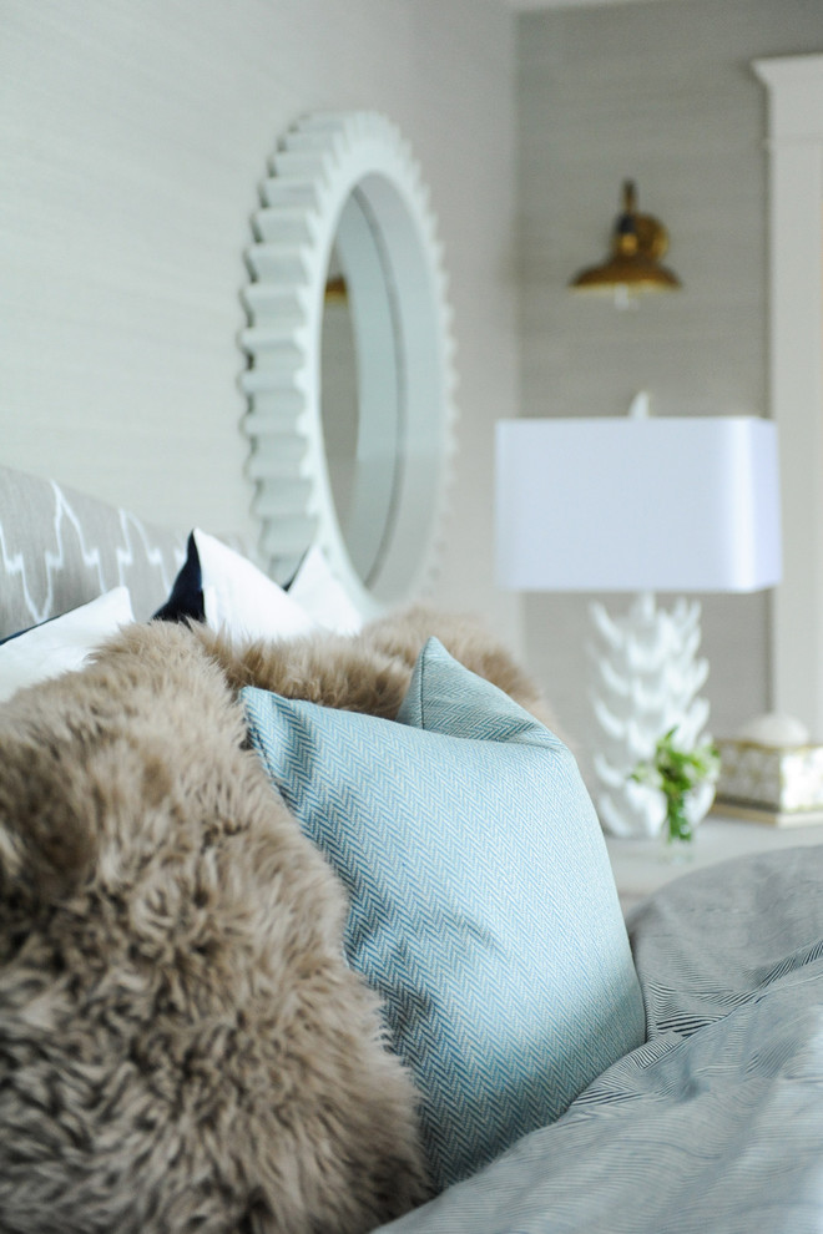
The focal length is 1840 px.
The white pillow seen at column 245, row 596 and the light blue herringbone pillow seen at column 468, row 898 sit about 0.60 m from each other.
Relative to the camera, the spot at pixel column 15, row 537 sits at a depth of 2.12 m.
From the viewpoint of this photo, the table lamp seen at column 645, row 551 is 2.96 m away.
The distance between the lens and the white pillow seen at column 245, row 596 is 2.20 m.
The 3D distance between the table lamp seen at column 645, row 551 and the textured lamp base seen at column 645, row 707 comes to 0.29 m.
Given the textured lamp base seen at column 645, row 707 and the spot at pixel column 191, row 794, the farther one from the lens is the textured lamp base seen at column 645, row 707.
